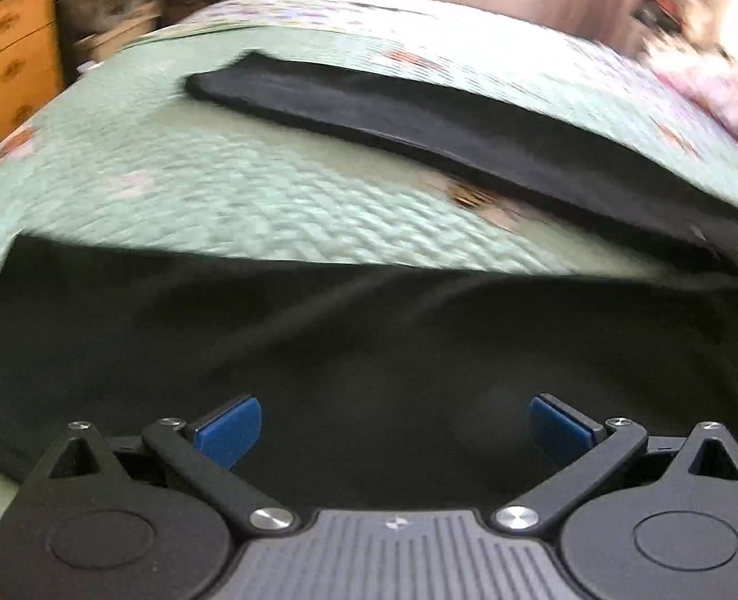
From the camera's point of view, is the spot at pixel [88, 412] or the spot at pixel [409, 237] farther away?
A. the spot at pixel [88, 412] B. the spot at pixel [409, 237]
B. the spot at pixel [409, 237]
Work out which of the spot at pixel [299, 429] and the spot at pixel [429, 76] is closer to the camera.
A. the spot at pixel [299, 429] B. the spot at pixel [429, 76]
A. the spot at pixel [299, 429]
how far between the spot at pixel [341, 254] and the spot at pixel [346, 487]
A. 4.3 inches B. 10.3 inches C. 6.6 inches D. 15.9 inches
C. 6.6 inches
